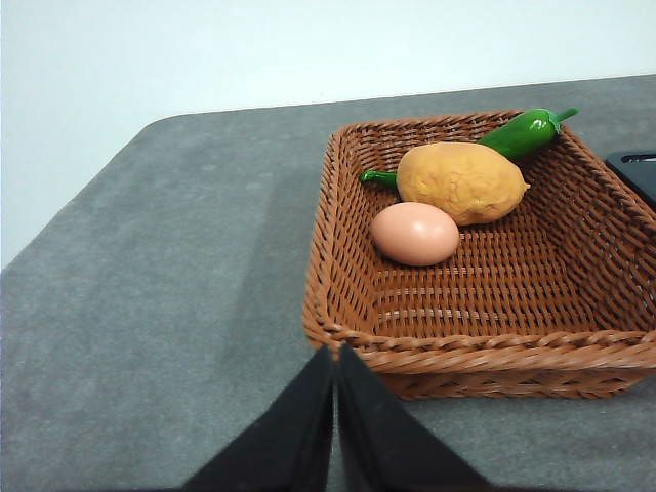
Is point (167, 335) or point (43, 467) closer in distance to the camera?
point (43, 467)

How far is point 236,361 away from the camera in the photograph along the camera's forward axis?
0.925 ft

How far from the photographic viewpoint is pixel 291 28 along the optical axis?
0.650m

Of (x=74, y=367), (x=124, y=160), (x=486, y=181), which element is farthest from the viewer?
(x=124, y=160)

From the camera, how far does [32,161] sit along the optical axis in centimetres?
73.9

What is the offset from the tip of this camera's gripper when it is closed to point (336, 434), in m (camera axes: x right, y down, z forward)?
(0.000, 0.063, 0.107)

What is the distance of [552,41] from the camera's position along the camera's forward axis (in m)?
0.669

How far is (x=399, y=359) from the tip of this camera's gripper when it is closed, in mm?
79

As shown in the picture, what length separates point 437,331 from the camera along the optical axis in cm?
27.5

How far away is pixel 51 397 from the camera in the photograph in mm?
271

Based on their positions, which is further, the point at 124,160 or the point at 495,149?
the point at 124,160

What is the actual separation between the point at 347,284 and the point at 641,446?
162 millimetres

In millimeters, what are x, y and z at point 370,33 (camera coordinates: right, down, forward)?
(49, -300, 657)

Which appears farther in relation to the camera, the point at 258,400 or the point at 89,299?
the point at 89,299

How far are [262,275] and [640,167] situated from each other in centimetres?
36.6

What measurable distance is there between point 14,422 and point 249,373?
5.12 inches

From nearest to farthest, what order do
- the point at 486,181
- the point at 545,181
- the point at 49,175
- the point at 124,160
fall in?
the point at 486,181, the point at 545,181, the point at 124,160, the point at 49,175

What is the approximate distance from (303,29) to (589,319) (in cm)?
54.7

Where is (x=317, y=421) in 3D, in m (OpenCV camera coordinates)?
(-0.004, 0.034, 0.090)

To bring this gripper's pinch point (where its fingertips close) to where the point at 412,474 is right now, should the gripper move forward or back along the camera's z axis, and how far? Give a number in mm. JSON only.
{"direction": "back", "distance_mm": 54}

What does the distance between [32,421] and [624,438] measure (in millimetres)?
307

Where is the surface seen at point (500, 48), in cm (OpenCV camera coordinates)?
(23.7, -28.5, 67.3)

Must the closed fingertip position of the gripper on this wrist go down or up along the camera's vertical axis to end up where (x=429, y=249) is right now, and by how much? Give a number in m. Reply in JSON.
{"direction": "up", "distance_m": 0.028}

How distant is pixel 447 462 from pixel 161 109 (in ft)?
2.410

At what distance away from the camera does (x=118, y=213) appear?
458 mm

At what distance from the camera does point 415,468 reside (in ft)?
0.230

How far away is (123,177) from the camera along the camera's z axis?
0.533 metres
